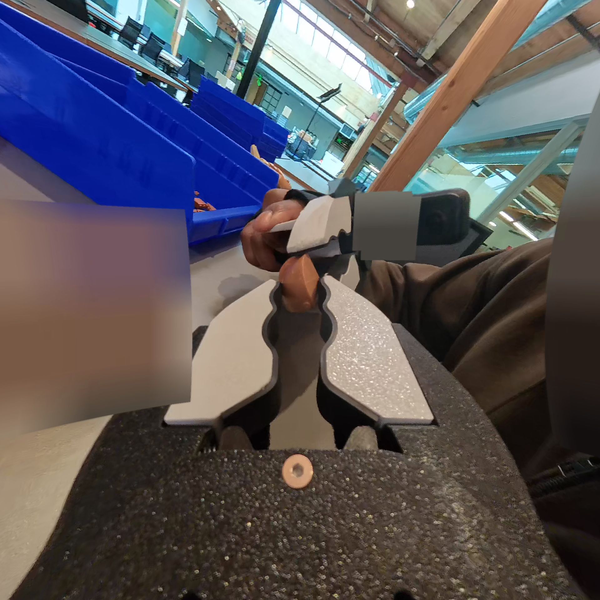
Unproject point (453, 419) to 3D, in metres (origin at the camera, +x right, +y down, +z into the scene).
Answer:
(0.038, 0.030, 0.063)

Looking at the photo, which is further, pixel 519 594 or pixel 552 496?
pixel 552 496

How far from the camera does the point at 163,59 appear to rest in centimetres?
435.6

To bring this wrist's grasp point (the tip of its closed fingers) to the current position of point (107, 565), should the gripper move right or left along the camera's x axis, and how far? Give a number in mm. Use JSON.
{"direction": "left", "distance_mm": 29}

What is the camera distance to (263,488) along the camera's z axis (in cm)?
4.7

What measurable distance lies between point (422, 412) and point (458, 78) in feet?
6.506

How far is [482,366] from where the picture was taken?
273 millimetres

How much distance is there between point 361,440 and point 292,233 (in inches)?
4.18

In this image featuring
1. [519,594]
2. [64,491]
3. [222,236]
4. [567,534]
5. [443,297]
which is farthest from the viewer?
[443,297]

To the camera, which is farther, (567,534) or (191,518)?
(567,534)

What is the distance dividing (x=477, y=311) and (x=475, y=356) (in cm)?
7.9

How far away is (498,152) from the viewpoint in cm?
421.7

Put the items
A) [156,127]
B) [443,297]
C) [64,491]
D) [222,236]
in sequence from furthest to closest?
[156,127]
[443,297]
[222,236]
[64,491]

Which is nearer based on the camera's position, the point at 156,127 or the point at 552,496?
the point at 552,496

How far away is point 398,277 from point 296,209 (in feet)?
0.931

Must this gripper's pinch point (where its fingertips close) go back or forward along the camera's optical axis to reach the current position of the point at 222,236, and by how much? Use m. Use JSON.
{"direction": "forward", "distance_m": 0.188}

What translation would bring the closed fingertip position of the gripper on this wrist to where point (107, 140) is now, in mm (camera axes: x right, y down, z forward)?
(-169, -131, 78)

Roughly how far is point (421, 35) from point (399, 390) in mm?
6615

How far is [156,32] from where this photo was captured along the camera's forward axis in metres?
4.871

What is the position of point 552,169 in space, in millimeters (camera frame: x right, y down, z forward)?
(3425, -1765, 3413)

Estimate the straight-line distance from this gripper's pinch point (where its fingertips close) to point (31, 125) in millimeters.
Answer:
318

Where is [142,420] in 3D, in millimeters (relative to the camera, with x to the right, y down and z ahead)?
(-39, 30, 63)

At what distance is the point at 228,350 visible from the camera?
0.272ft

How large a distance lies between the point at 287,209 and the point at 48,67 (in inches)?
9.39

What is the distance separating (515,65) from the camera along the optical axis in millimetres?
3648

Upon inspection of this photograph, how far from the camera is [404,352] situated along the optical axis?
0.270 ft

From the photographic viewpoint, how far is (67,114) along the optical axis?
0.732 ft
